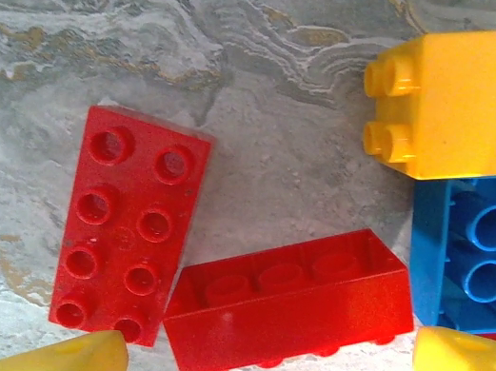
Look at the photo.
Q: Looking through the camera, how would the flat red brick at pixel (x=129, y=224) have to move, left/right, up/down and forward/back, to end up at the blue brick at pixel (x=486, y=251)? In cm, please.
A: right 10.0 / down 0.8 / forward 0.8
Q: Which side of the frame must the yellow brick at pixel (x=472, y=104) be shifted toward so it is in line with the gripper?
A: left
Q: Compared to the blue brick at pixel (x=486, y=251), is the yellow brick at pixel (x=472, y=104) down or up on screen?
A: up
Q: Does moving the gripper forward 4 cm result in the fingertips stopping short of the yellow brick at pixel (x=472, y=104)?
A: No.
